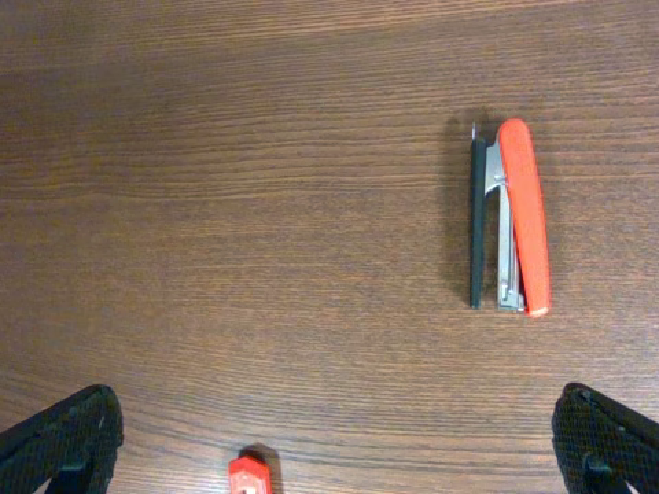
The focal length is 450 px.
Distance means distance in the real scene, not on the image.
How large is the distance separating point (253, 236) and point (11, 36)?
0.262m

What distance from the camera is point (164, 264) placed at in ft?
0.985

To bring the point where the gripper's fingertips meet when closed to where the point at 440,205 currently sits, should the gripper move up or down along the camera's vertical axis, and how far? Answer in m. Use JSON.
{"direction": "up", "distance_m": 0.058}

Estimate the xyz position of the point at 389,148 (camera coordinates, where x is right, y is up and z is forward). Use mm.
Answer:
(36, 59, 270)

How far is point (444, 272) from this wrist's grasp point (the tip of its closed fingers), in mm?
174

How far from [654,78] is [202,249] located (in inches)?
11.13

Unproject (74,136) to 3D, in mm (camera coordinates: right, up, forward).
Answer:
(-185, 80, 327)

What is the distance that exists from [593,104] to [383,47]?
0.127m

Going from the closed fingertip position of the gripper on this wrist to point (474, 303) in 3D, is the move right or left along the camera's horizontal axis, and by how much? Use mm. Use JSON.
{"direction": "right", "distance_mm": 78}

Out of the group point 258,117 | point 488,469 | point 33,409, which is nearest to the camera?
point 488,469

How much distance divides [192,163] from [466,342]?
0.208 m

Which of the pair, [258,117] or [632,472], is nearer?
[632,472]

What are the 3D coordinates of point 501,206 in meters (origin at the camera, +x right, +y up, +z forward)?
(0.090, 0.021, 0.231)

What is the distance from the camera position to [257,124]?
29.3 cm

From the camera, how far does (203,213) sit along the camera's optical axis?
296mm

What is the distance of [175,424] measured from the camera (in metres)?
0.288

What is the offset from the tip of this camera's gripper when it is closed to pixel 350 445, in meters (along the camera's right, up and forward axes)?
(0.011, -0.082, 0.165)

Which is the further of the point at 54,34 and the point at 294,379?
the point at 54,34

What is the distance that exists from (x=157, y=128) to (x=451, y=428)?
27.0cm

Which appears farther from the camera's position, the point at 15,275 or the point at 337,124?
the point at 15,275

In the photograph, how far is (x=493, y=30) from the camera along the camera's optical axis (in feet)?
0.855

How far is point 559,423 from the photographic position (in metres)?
0.093

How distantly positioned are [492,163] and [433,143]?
41 millimetres

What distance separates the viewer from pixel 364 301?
10.45 inches

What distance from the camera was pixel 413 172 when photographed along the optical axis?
265 millimetres

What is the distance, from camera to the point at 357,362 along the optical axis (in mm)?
263

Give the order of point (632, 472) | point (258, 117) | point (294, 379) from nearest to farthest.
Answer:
point (632, 472) → point (294, 379) → point (258, 117)
